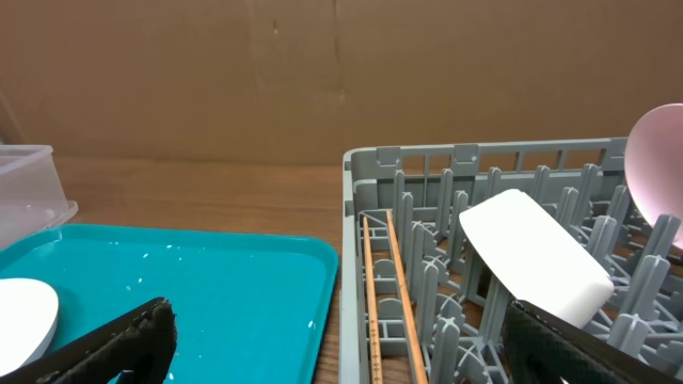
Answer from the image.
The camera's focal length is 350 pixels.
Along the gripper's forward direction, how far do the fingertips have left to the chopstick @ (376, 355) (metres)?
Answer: 0.106 metres in the pointing direction.
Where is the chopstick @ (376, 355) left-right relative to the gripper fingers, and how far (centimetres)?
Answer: From here, 2.7 centimetres to the right.
